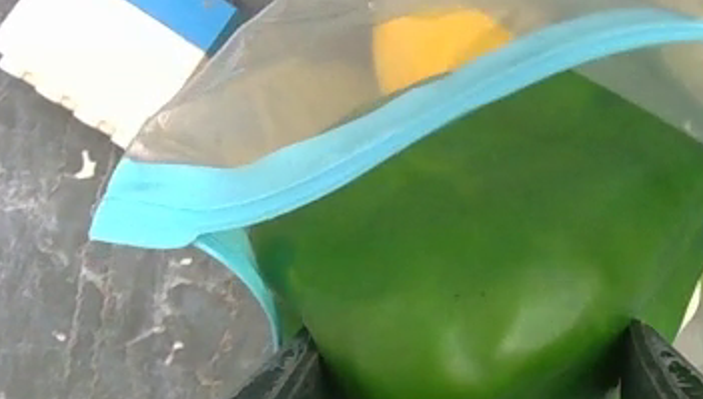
How far does the camera sit from the spot at x=361, y=285? Measure in cm. Digits only.
13
Distance from the spot at x=623, y=247 to the spot at x=663, y=311? Measure in cm. Digits only.
2
What's the camera's distance to the spot at x=663, y=311? Measure in cm. Digits only.
14
Estimate the true distance between the spot at x=361, y=285 and the spot at x=289, y=125. Measure in cm. Digits only.
3
